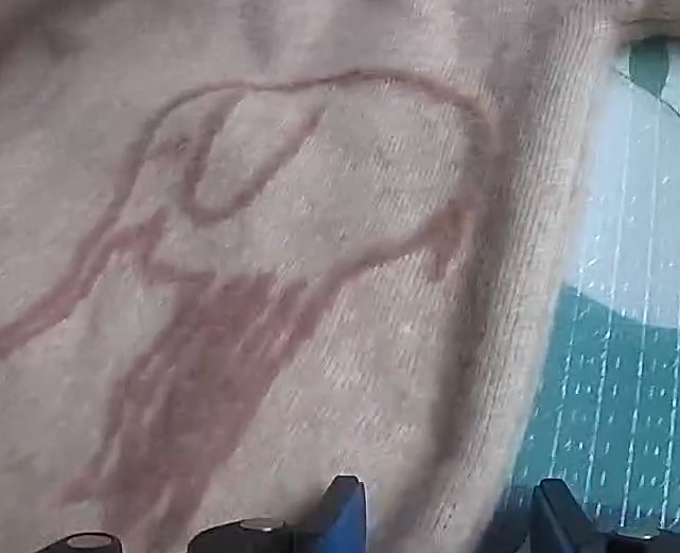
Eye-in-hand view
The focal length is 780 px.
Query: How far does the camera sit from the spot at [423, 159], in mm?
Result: Close to 237 mm.
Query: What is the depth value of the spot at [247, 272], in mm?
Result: 232 mm from the camera.
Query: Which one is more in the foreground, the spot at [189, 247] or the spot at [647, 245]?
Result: The spot at [647, 245] sits closer.
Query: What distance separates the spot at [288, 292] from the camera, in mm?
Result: About 223 mm from the camera.
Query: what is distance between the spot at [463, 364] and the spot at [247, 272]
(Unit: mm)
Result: Best guess: 73 mm.
